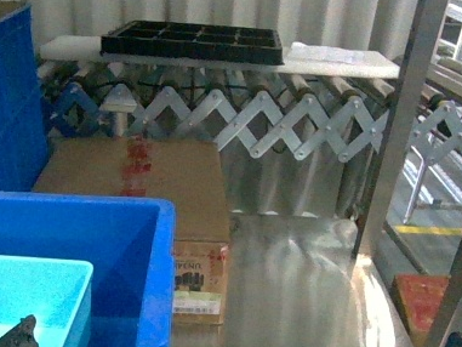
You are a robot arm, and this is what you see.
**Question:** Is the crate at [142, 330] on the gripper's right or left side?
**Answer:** left

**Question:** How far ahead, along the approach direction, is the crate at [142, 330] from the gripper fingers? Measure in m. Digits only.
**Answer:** 0.214

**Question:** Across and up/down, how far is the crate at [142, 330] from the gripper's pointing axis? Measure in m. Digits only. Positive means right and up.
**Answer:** (-0.053, -0.189)

